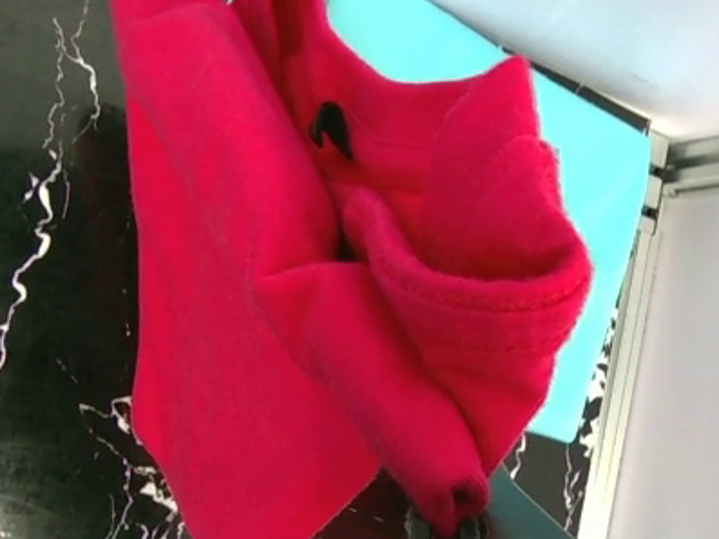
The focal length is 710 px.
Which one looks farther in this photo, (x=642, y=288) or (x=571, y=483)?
(x=642, y=288)

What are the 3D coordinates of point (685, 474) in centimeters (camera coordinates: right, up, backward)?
(21.7, -13.7, -44.0)

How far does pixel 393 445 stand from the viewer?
0.107 meters

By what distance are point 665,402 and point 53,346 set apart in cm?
37.9

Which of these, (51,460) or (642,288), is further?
(642,288)

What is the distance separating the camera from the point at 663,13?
339 mm

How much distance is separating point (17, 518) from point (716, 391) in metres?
0.401

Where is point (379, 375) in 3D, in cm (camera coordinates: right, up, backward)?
(0.3, -1.7, -11.4)

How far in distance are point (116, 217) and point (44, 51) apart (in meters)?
0.073

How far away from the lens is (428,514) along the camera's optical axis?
0.091m

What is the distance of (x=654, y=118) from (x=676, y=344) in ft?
0.511

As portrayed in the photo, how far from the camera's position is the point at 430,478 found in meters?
0.100

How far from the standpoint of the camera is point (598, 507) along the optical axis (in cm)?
44.6

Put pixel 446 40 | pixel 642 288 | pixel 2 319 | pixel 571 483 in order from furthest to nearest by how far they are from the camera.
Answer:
pixel 642 288, pixel 571 483, pixel 446 40, pixel 2 319

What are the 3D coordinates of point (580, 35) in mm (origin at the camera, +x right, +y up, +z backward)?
(119, 126, -382)

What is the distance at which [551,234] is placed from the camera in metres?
0.107

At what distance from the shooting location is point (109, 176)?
0.335 metres

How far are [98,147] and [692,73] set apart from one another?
0.312 metres

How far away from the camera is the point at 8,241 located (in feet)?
1.049

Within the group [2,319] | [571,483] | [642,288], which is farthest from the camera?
[642,288]

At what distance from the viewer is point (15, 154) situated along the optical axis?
0.322m

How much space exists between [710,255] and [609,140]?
0.120 meters
